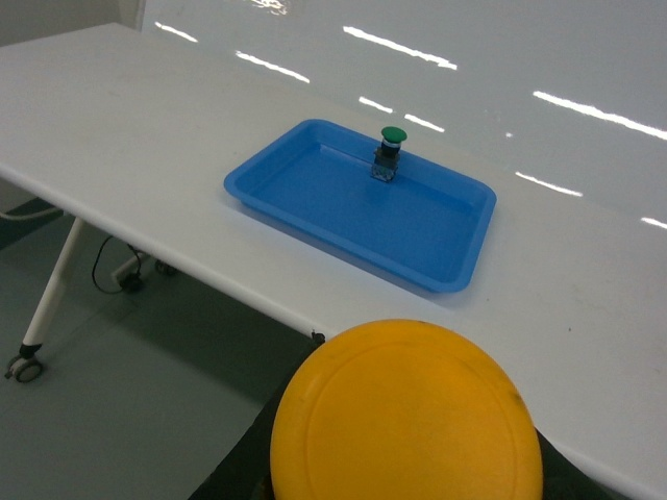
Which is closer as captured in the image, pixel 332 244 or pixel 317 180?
pixel 332 244

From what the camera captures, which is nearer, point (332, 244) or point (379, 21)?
point (332, 244)

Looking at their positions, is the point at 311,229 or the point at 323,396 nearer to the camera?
the point at 323,396

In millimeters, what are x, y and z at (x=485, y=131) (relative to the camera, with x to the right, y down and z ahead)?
(257, -222, 735)

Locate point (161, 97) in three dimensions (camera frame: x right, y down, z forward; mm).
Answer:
(-307, -277, 720)

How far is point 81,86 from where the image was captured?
2.286 feet

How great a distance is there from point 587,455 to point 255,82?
2.613 feet

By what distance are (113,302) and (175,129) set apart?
81.6 cm

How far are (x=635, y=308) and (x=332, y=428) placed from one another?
627mm

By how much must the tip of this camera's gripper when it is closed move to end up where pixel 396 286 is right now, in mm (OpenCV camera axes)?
(58, 12, 393)

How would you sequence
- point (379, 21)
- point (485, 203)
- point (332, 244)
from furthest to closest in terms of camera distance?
point (379, 21), point (485, 203), point (332, 244)

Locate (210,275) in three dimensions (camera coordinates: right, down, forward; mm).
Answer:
(-143, 20, 463)

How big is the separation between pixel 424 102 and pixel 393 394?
766 millimetres

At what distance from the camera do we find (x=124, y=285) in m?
1.282

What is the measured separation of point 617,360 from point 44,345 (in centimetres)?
130.5

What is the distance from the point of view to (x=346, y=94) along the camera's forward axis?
2.609ft

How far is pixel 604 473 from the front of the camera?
381 mm

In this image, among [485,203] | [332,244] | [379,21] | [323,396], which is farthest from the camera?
[379,21]

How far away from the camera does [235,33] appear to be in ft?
2.745

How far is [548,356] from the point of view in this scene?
0.464 m

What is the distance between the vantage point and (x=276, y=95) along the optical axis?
0.805m

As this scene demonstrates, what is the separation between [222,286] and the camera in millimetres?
462

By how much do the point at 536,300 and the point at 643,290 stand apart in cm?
18.8

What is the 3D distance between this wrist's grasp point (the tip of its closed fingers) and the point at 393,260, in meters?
0.422

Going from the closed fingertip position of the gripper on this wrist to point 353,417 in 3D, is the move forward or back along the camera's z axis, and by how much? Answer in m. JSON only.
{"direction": "back", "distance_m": 0.039}

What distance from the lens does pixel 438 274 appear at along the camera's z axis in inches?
20.31

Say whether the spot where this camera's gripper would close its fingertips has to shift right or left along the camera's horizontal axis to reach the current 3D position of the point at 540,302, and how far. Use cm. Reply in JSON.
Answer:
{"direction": "right", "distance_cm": 24.3}
